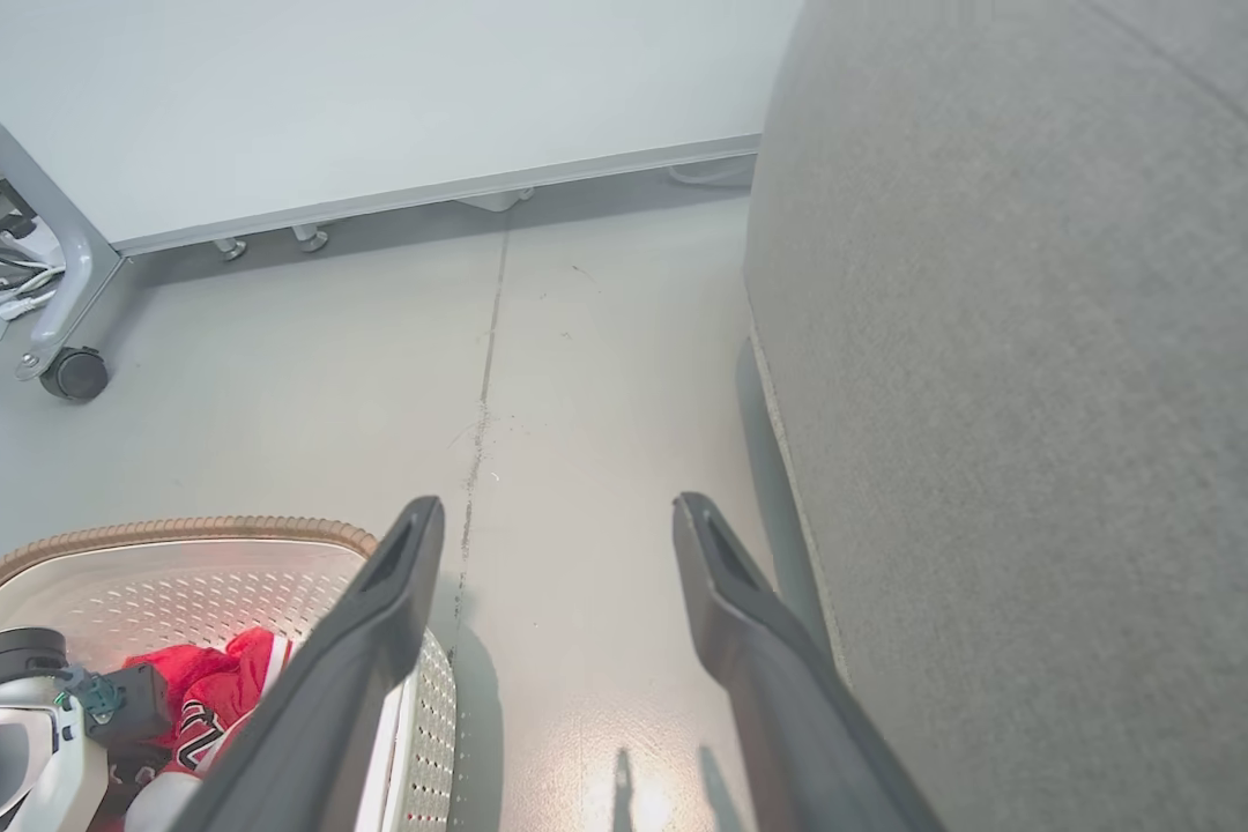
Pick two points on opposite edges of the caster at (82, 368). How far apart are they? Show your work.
Real span ~ 5.8 cm
Endpoints: (60, 396), (96, 351)
Span in the image = sqrt((96 - 60)**2 + (396 - 351)**2) = 58 px
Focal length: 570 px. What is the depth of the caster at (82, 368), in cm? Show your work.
Distance from the camera = focal length * real span / span in the image = 570 * 5.8 / 58 = 57.0 cm
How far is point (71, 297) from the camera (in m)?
0.608
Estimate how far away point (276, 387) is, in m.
0.570
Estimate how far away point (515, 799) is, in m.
0.330
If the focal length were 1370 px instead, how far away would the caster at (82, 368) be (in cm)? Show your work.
Distance from the camera = focal length * real span / span in the image = 1370 * 5.8 / 58 = 137.0 cm
